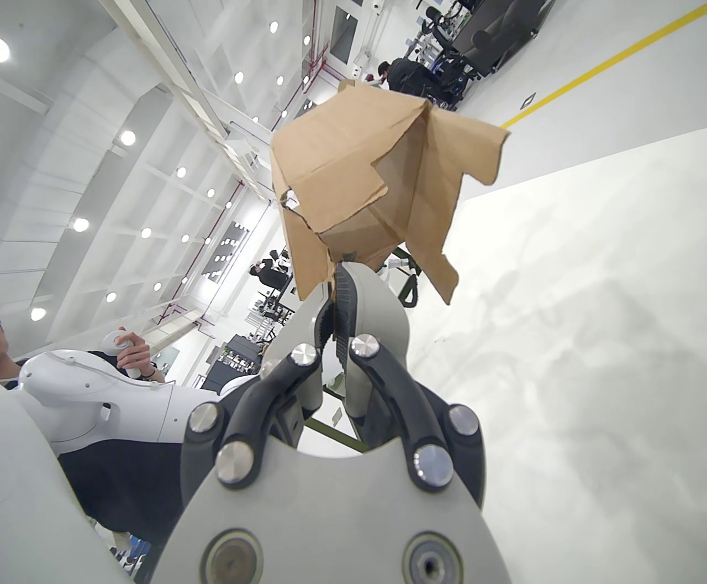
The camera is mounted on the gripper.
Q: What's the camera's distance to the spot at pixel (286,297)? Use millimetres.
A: 1683
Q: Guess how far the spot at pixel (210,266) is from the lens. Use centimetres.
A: 592.9
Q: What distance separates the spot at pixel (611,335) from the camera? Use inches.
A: 9.6
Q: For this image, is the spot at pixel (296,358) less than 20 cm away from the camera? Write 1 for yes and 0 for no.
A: 1
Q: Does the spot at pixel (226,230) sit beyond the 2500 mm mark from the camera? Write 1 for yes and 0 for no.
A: 1
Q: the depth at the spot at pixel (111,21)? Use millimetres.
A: 2315
